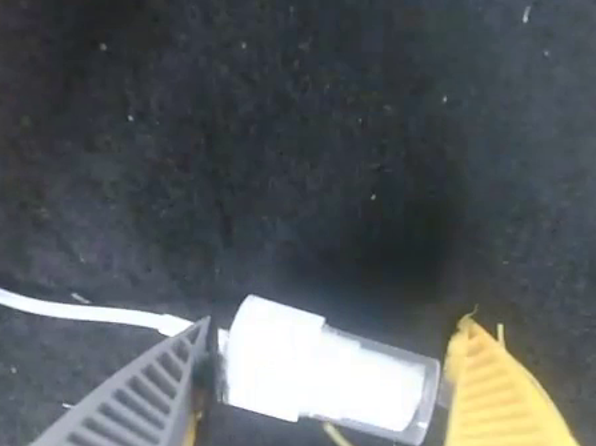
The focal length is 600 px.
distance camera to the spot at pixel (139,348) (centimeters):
14.7
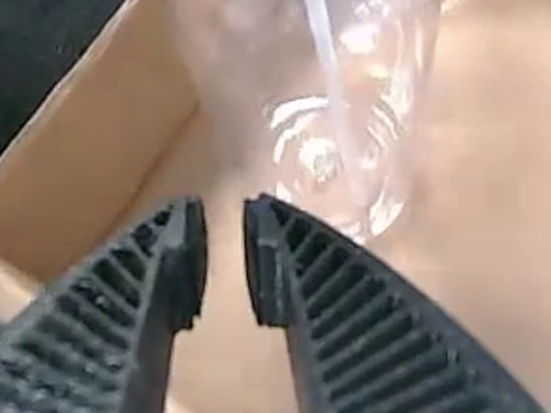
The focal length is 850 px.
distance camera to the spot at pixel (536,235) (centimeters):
19.7
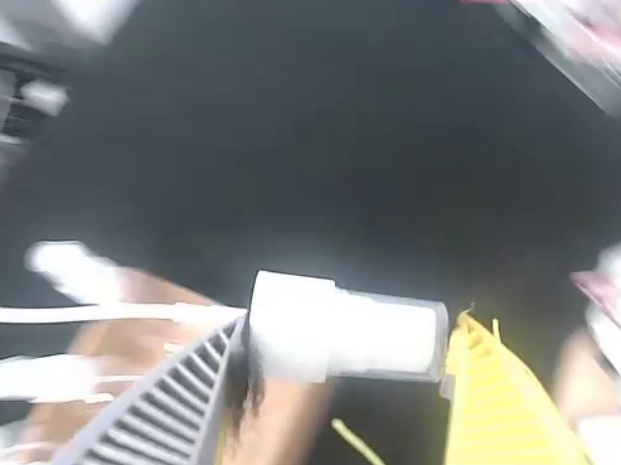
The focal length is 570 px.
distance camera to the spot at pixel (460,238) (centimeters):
42.7
